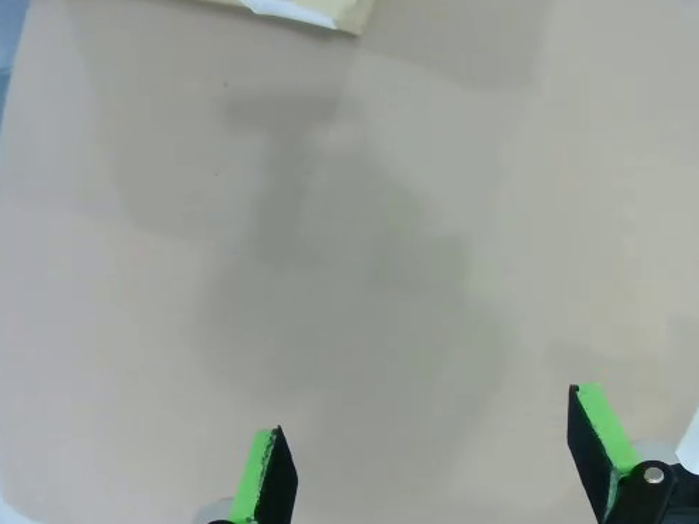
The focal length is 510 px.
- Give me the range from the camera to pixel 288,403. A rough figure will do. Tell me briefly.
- About 35 cm.
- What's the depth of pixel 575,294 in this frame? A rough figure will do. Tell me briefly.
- It's about 34 cm away.
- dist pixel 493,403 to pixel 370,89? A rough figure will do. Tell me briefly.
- The distance is about 24 cm.
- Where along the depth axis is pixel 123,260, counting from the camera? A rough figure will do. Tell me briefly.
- The camera is 32 cm from pixel 123,260.
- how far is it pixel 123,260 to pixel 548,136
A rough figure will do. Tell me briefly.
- Somewhere around 29 cm.
